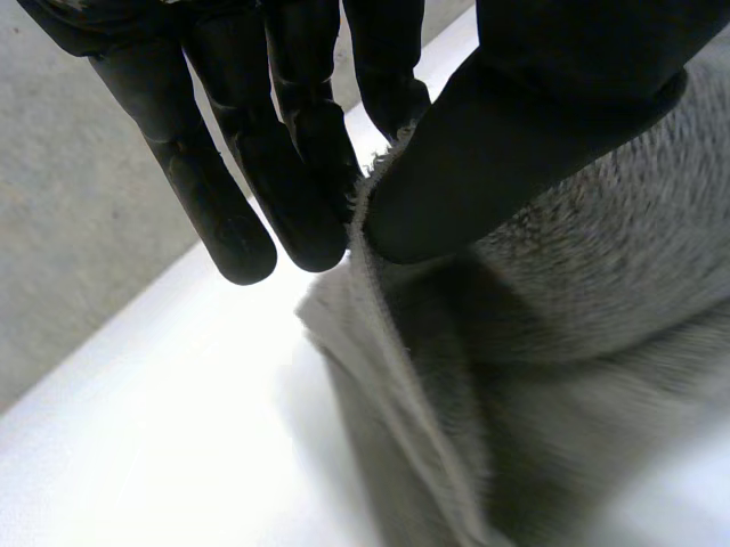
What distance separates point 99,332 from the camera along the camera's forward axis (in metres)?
0.600

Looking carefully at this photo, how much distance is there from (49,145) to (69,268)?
157mm

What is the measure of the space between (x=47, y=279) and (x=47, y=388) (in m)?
0.139

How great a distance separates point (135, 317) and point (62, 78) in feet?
1.008

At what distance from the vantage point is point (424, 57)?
73.5cm

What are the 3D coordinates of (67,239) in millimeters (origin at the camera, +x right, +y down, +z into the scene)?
(-390, -49, 581)

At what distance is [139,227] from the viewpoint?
622 millimetres

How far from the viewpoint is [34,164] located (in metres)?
0.547

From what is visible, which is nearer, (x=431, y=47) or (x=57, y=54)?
(x=57, y=54)

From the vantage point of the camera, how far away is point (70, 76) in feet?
1.796

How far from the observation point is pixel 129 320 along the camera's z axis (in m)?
0.569

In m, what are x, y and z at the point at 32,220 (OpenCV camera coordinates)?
(-0.420, -0.072, 0.558)

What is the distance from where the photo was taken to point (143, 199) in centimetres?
61.7

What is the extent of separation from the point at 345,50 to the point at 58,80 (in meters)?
0.409

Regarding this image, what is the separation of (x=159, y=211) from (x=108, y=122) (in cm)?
12.8

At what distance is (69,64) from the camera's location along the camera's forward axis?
54.4 centimetres

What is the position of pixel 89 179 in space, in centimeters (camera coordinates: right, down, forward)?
(-36.1, -12.8, 58.0)

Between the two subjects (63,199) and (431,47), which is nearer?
(63,199)

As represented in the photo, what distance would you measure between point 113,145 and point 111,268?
0.543 ft

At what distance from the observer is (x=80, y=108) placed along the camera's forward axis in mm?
559
